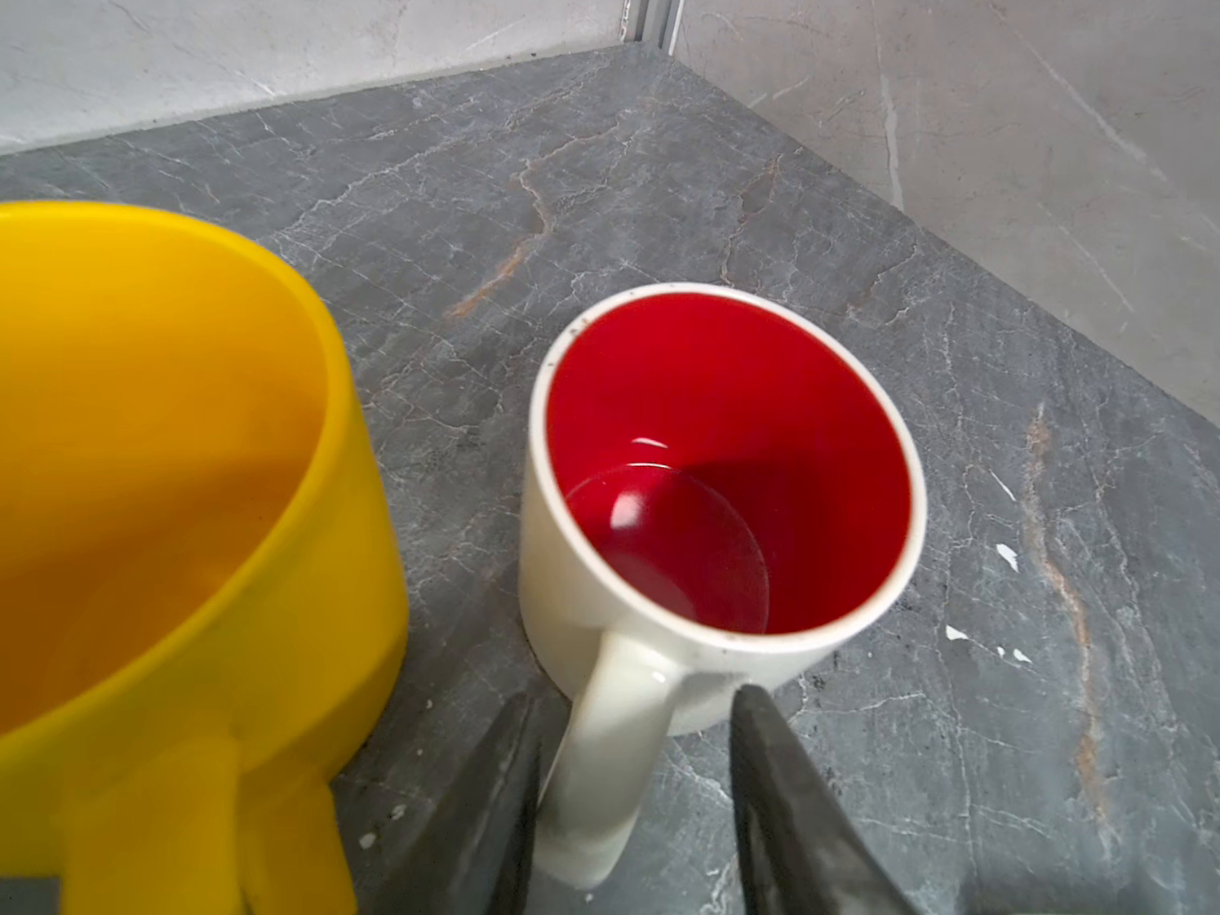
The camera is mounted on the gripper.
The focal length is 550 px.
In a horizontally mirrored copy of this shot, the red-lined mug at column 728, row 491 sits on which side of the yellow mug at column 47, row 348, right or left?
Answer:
Left
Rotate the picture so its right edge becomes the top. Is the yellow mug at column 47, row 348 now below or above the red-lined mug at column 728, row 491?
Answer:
Below
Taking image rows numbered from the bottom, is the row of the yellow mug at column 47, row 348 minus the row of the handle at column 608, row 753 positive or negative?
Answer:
Positive
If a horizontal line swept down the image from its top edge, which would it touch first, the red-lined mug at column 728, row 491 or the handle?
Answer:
The red-lined mug
